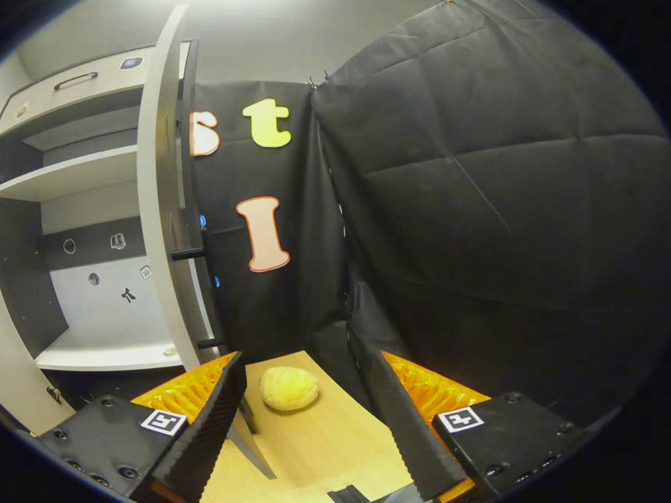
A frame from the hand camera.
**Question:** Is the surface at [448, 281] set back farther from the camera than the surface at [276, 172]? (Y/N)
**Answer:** N

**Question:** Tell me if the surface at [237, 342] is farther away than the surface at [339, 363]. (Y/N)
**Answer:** N

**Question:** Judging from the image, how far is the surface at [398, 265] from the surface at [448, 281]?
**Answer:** 8.3 inches

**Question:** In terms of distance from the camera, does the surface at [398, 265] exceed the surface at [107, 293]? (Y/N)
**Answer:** Y

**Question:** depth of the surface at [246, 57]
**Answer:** 34.0 inches

